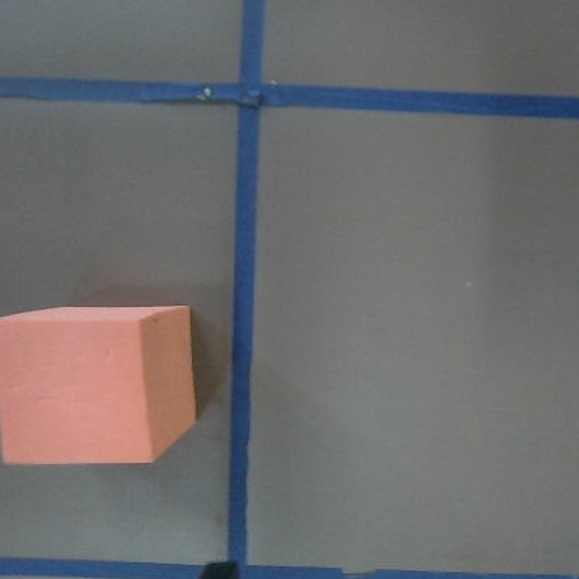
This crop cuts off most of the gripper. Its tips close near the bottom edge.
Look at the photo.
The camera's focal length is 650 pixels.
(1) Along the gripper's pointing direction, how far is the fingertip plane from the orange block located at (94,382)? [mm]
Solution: 102 mm
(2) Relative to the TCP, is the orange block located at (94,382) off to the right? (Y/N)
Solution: N
